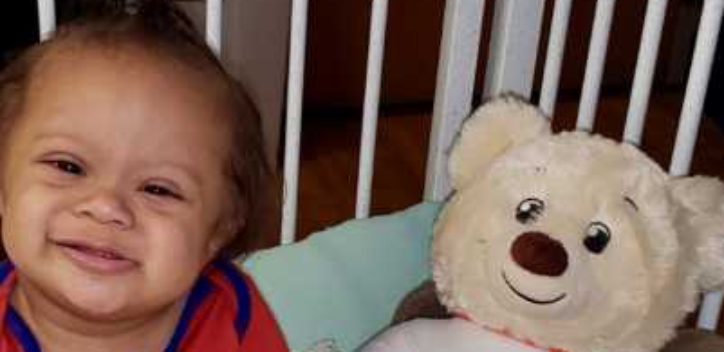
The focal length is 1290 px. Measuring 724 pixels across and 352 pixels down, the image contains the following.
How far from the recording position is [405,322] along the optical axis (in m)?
1.08

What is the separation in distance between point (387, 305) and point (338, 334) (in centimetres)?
6

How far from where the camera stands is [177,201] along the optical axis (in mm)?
838

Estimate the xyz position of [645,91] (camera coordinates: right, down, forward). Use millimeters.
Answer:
(254, -76, 1201)

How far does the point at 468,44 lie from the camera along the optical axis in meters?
1.34

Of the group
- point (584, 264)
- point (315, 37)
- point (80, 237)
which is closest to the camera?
point (80, 237)

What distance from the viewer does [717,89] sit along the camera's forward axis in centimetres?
295

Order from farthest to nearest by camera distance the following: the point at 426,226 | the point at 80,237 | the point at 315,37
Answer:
the point at 315,37, the point at 426,226, the point at 80,237

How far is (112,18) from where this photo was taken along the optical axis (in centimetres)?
87

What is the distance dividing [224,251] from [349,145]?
181cm

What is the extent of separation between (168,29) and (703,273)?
1.52 feet

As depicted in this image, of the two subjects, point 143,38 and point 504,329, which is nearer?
point 143,38

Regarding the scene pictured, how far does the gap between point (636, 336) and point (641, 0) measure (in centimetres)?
208

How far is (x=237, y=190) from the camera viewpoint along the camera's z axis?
2.91ft

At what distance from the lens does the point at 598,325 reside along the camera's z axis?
0.97 m

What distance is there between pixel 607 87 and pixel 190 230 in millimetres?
2364

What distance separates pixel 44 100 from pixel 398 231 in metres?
0.52

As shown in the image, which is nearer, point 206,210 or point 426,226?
point 206,210

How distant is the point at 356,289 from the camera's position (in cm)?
126

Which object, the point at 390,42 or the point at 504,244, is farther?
the point at 390,42

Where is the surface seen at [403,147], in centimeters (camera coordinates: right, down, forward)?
(9, -6, 273)

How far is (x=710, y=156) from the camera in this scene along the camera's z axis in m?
2.76

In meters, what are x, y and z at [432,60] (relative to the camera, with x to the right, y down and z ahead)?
(0.15, -0.26, 2.94)
